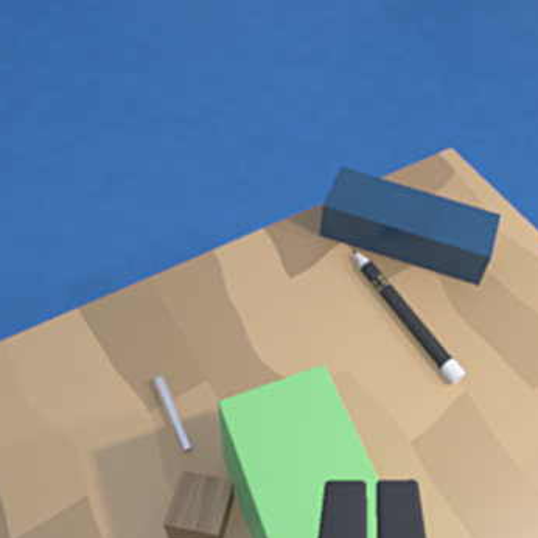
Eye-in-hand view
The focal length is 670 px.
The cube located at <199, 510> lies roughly 29.1 centimeters from the fingertips.
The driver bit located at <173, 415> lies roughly 34.9 centimeters from the fingertips.
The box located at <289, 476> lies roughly 23.3 centimeters from the fingertips.
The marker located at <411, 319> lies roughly 38.7 centimeters from the fingertips.
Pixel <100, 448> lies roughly 36.1 centimeters from the fingertips.
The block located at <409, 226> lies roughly 41.9 centimeters from the fingertips.
